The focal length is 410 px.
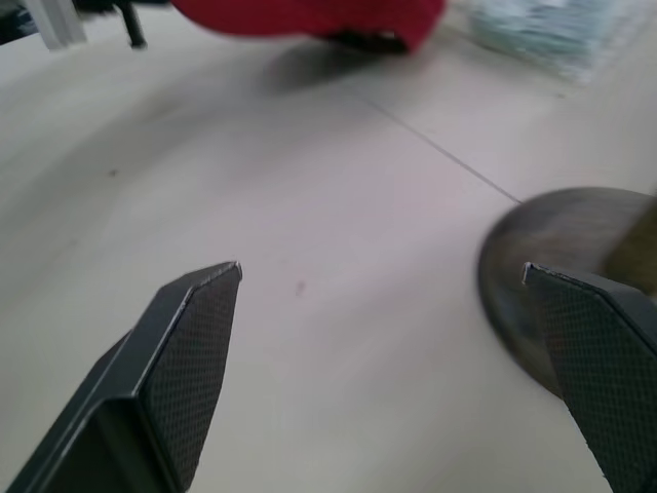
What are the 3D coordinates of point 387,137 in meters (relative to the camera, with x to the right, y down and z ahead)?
(0.057, -0.097, 0.361)

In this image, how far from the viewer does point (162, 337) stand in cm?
6.5

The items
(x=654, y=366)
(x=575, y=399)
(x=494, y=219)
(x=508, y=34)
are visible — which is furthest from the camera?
(x=508, y=34)

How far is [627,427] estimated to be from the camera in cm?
6.7

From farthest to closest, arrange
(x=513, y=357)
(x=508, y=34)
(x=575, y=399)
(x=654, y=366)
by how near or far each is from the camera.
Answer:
1. (x=508, y=34)
2. (x=513, y=357)
3. (x=575, y=399)
4. (x=654, y=366)

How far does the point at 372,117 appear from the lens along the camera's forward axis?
0.379 m

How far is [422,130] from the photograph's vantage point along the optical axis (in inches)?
14.26

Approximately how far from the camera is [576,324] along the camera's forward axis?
8.1 centimetres

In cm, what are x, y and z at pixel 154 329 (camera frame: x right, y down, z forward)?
(-2.8, 1.4, 6.7)

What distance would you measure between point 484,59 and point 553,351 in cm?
40.5

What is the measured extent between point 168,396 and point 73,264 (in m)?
0.291

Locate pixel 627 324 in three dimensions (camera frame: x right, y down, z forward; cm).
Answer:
(5.2, 1.3, 6.8)

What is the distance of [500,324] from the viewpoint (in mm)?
232

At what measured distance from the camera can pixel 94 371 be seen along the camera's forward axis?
0.061 meters

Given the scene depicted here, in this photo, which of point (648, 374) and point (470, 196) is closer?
point (648, 374)

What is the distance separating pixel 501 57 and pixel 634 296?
0.413 m

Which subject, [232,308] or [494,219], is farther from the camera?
[494,219]

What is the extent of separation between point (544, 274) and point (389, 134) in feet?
0.951

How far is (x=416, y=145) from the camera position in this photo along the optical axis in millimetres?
351

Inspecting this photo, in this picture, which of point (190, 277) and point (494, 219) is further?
point (494, 219)

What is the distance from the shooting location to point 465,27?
440mm
